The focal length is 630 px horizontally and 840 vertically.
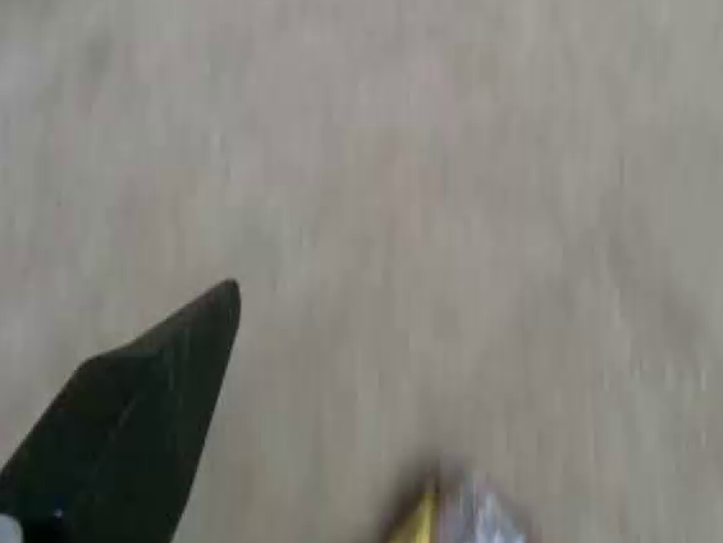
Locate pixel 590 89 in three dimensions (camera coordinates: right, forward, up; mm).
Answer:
(117, 306, 70)

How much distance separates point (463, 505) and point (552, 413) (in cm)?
4.8

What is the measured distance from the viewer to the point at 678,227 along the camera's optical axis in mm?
273

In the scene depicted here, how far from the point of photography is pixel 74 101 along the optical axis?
0.238m

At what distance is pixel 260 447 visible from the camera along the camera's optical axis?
0.193 meters

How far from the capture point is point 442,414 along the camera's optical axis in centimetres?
20.7

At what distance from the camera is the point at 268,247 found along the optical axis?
0.225 meters

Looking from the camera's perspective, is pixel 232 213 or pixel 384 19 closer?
pixel 232 213

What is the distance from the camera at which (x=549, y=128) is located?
11.22 inches

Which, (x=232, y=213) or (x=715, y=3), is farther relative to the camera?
(x=715, y=3)

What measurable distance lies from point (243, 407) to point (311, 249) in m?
0.051

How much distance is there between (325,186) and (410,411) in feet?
0.246

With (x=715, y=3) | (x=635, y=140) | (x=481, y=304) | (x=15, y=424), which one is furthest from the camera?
(x=715, y=3)

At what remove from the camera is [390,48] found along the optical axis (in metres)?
0.287

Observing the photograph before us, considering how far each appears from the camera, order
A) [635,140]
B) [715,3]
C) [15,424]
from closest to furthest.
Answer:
[15,424] → [635,140] → [715,3]

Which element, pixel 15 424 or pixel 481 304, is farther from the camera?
pixel 481 304

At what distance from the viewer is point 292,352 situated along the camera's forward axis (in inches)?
8.20

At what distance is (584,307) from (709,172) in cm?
11.3

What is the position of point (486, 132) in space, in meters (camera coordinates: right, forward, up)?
(0.056, 0.275, 0.046)

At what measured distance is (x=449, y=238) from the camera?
24.3cm

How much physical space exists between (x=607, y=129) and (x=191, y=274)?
0.199 meters

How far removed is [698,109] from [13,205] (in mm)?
313

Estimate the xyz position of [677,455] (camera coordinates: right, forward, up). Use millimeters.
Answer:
(113, 218, -50)
